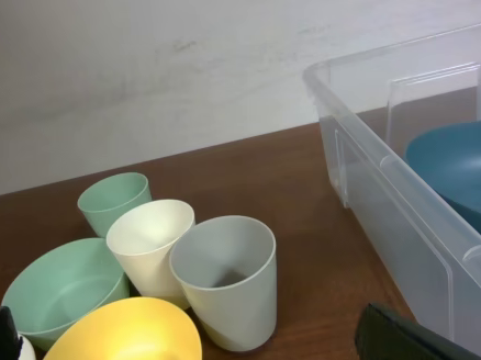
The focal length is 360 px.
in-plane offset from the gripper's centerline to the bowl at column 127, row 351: Left 5.1 cm, then down 16.9 cm.
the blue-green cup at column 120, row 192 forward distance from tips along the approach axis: 30.0 cm.
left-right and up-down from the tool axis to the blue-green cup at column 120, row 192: Left 8.2 cm, then down 10.3 cm.
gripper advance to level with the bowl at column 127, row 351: 13.5 cm.
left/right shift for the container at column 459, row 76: Right 29.5 cm.
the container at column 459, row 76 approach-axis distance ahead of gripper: 33.8 cm.
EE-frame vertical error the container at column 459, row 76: Up 2.2 cm.
